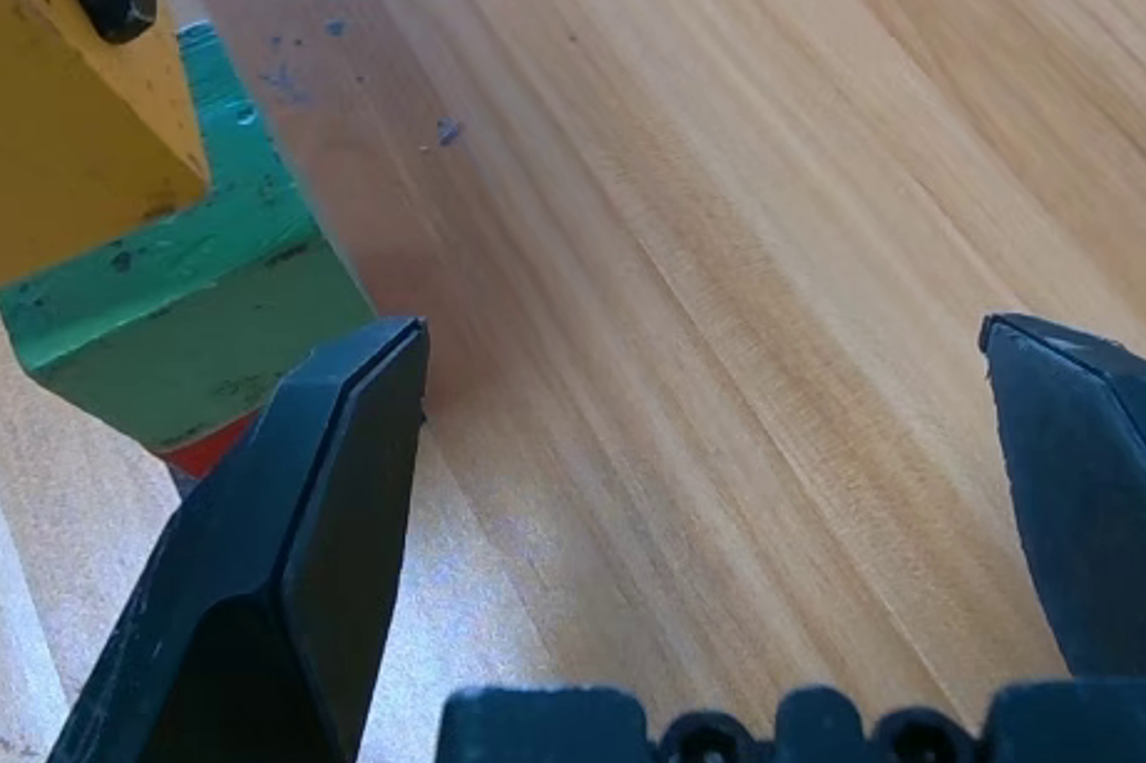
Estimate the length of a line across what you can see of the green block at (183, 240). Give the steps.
True size ≈ 3.9 cm
Edge pixels: (10, 339), (293, 178)
Size in pixels = √((293 − 10)² + (339 − 178)²) = 326 px
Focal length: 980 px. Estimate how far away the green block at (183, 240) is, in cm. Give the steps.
Distance = focal length × true size / size in pixels = 980 × 3.9 / 326 = 11.7 cm
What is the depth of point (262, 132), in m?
0.131
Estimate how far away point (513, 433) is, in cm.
19.4
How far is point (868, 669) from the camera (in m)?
0.174
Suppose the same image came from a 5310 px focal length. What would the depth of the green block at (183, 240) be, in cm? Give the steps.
Distance = focal length × true size / size in pixels = 5310 × 3.9 / 326 = 63.5 cm
